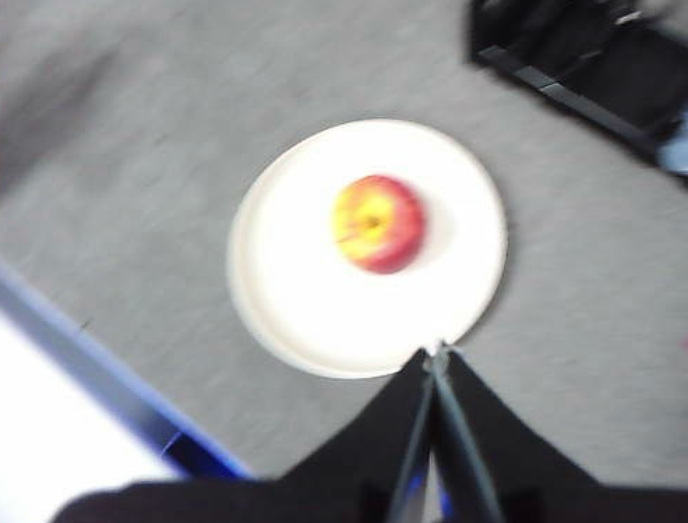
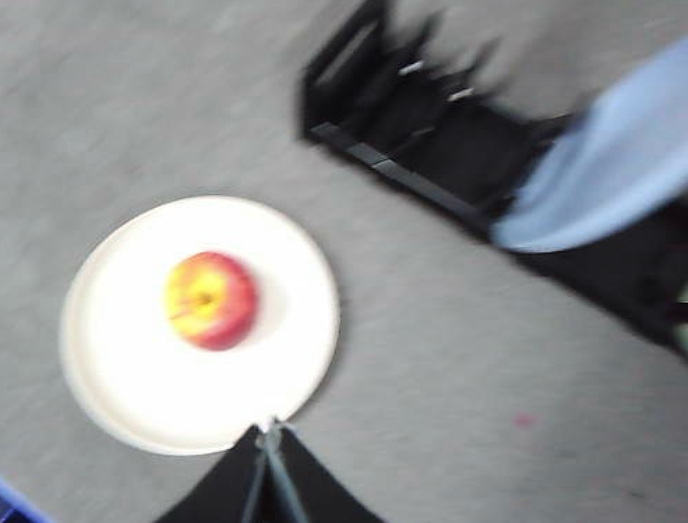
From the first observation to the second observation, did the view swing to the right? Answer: Yes
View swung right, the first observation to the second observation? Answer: Yes
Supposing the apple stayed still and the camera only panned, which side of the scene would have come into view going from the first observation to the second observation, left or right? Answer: Right
